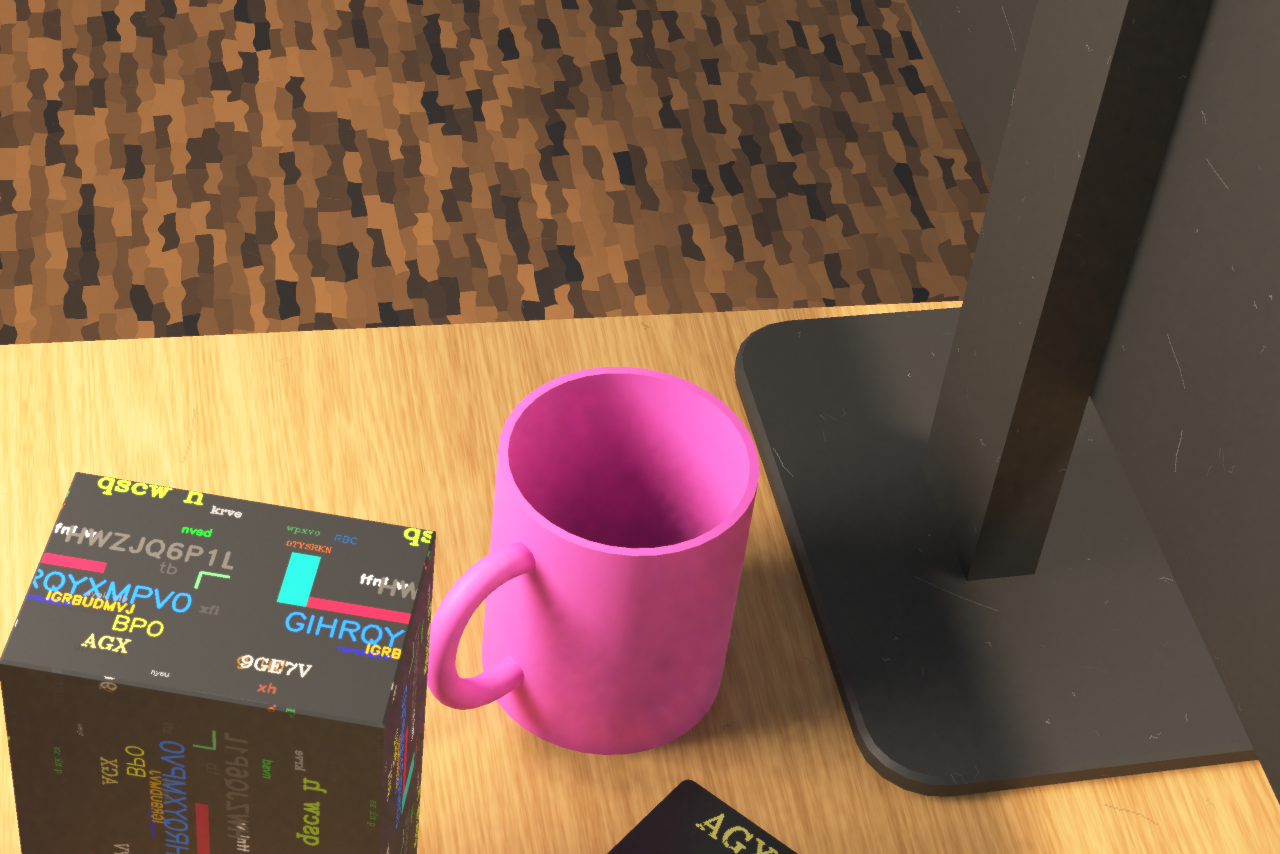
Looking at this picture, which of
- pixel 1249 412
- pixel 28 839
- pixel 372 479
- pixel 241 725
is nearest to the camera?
pixel 241 725

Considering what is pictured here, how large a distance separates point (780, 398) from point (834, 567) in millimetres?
83

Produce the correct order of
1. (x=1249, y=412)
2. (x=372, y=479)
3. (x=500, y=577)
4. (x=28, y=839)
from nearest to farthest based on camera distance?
1. (x=28, y=839)
2. (x=1249, y=412)
3. (x=500, y=577)
4. (x=372, y=479)

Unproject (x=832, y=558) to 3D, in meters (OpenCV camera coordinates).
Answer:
(0.067, 0.046, 0.903)

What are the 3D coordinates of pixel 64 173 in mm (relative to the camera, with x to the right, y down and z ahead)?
(-526, -232, 2387)

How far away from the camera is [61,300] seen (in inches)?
89.33

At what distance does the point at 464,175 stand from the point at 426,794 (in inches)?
65.00

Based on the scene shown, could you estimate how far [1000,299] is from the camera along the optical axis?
2.777ft

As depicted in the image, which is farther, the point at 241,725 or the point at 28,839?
the point at 28,839

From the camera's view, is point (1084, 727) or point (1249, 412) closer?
point (1249, 412)

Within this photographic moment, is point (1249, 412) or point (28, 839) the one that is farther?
point (1249, 412)

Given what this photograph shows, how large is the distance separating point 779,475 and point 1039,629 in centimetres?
10.8

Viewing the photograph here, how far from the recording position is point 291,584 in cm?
65.6

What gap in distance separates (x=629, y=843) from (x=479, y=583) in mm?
103

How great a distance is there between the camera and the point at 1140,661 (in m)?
0.88

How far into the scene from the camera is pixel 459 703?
2.676ft

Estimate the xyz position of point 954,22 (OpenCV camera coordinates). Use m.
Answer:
(0.114, -0.146, 0.944)

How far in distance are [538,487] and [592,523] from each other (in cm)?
3.4

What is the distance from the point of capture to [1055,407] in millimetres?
846

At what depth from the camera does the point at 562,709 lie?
32.83 inches

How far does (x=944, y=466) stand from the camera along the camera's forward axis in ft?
3.00

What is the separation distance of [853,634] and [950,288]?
5.053 feet

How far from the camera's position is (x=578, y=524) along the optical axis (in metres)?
0.88
